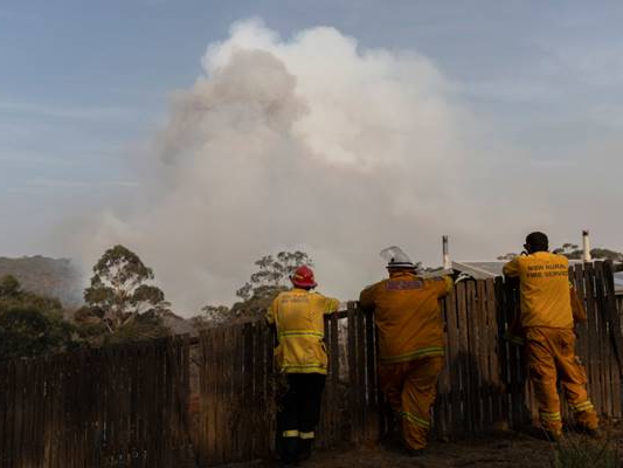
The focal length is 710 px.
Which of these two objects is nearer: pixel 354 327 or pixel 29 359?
pixel 354 327

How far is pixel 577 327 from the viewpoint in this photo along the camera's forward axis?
7.29 m

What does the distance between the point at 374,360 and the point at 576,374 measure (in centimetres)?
190

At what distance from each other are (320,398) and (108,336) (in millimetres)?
29693

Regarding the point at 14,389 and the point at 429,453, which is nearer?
the point at 429,453

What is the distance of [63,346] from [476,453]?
29.7 m

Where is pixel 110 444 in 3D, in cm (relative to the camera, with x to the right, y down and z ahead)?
(-216, 225, 762)

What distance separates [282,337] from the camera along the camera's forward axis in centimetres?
658

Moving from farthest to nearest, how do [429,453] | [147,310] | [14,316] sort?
1. [147,310]
2. [14,316]
3. [429,453]

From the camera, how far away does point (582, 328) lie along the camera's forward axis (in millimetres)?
7286

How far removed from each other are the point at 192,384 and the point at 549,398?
3.63m

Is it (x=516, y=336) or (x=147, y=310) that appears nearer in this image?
(x=516, y=336)

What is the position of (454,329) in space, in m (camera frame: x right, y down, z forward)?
(1.43, 0.96, 7.09)

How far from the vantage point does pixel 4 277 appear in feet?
118

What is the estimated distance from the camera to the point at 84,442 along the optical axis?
792 centimetres

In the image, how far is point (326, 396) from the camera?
22.8ft

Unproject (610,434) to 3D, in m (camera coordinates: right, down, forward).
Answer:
(2.80, 1.88, 6.58)

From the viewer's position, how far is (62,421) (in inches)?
321

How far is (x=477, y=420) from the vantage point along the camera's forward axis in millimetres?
7101

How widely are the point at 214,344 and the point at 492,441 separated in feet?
9.41

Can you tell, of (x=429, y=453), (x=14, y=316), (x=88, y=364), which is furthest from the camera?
(x=14, y=316)

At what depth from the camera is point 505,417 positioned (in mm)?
7159

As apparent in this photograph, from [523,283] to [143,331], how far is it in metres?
30.4
